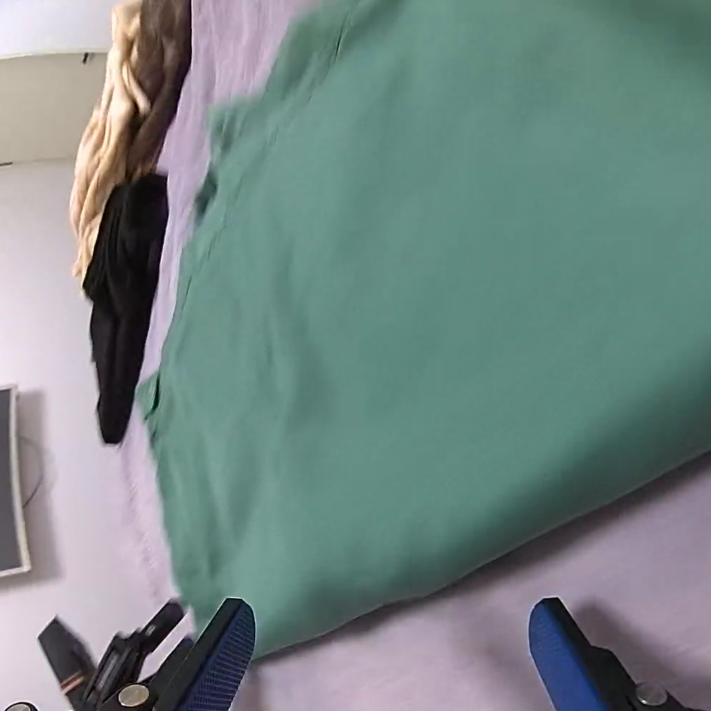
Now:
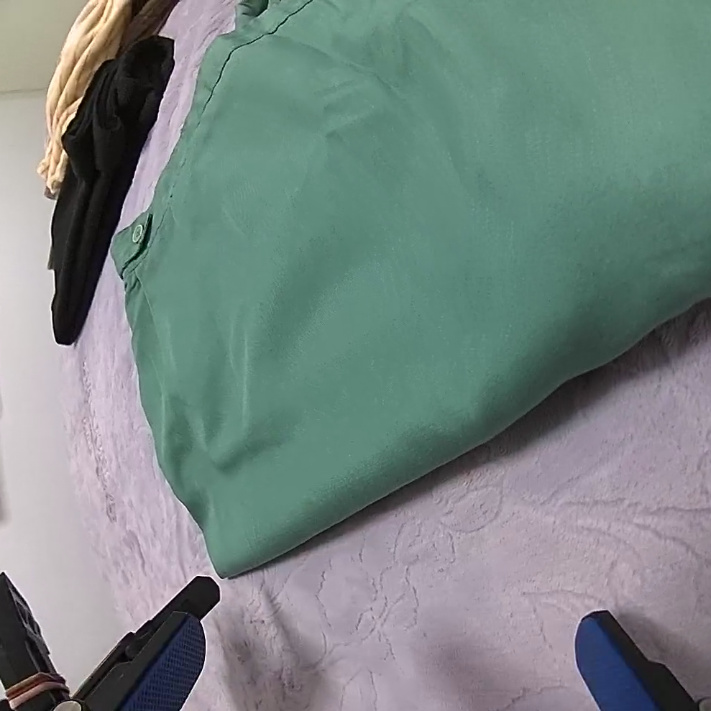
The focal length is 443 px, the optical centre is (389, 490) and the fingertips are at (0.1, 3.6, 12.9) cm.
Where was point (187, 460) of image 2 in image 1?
[197, 581]
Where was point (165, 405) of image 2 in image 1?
[181, 541]
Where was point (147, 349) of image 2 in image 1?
[167, 491]
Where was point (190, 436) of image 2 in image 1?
[199, 566]
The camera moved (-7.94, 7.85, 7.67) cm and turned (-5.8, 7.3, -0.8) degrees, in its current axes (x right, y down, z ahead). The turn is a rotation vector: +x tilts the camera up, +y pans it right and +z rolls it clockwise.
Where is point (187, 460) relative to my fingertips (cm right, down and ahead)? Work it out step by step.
Same point in image 1: (197, 581)
Lens distortion: too large to triangulate
Depth by eye ~ 25.3 cm
Right of the camera ~ -12.5 cm
Down from the camera ~ -1.8 cm
From the fingertips = (right, down, depth) - fingertips = (-12.5, -1.8, 25.3) - (0.1, 3.6, 12.9) = (-12.6, -5.4, 12.4) cm
Would closing now pinch that exact spot? no
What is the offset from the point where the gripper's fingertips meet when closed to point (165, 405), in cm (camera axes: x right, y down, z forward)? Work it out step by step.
Same point in image 1: (181, 541)
Lens distortion: too large to triangulate
Depth by eye ~ 24.8 cm
Right of the camera ~ -14.0 cm
Down from the camera ~ -5.3 cm
From the fingertips = (right, down, depth) - fingertips = (-14.0, -5.3, 24.8) - (0.1, 3.6, 12.9) = (-14.1, -8.9, 11.9) cm
Would closing now pinch that exact spot? no
